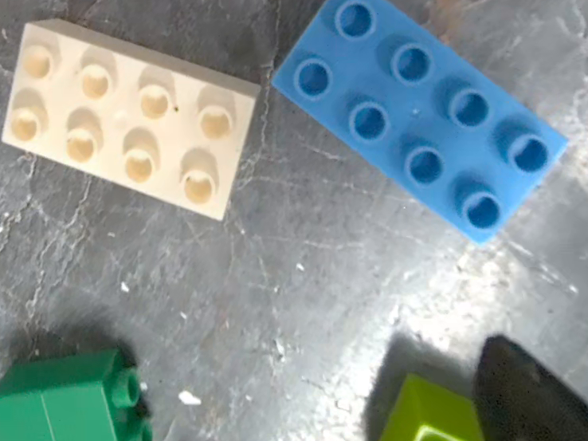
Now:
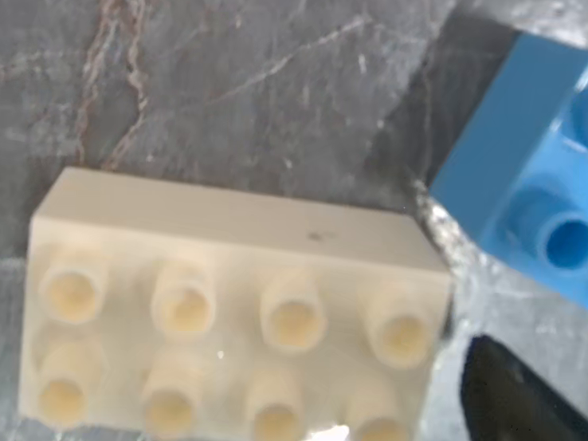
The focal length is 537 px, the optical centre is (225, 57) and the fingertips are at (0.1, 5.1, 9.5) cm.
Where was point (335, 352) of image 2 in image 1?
[179, 130]
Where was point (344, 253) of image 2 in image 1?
[191, 75]
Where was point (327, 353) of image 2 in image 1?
[174, 130]
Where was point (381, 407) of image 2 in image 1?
[203, 170]
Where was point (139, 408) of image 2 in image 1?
[66, 147]
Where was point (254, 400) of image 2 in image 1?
[129, 152]
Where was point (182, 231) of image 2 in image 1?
[104, 46]
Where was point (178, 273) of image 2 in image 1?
[96, 63]
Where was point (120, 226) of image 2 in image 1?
[71, 36]
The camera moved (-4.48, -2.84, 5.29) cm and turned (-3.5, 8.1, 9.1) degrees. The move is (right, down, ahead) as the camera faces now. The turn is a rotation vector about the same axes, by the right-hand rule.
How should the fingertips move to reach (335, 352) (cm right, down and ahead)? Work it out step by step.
Match in image 1: (179, 130)
Lens distortion: small
Without the rotation = (179, 130) rotated by (3.5, -8.1, -9.1) degrees = (112, 111)
Shift in y = 111 - 352 = -241 px
Pixels from centre = 111 - 57 = 54 px
Depth = (focal length · move down - pixels from centre · move ahead) / shift = (537 · (-2.84) - 54 · 5.29) / (-241) = (-1525.08 - 285.66) / (-241) = -1810.74 / (-241) = 7.5 cm
Right of the camera ≈ 1.6 cm
Down from the camera ≈ 3.9 cm
From the fingertips = (right, down, depth) - fingertips = (1.6, 3.9, 7.5) - (0.1, 5.1, 9.5) = (1.5, -1.2, -2.0) cm
Between the fingers? no
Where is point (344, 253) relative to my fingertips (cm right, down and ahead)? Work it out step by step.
Match in image 1: (191, 75)
Lens distortion: small
Without the rotation = (191, 75) rotated by (3.5, -8.1, -9.1) degrees = (115, 54)
Shift in x = 115 - 344 = -229 px
Pixels from centre = 115 - 225 = -110 px
Depth = (focal length · move right - pixels from centre · move ahead) / shift = (537 · (-4.48) - (-110) · 5.29) / (-229) = (-2405.76 - (-581.9)) / (-229) = -1823.86 / (-229) = 8.0 cm
Right of the camera ≈ 1.8 cm
Down from the camera ≈ 2.7 cm
From the fingertips = (right, down, depth) - fingertips = (1.8, 2.7, 8.0) - (0.1, 5.1, 9.5) = (1.7, -2.4, -1.5) cm
Between the fingers? no
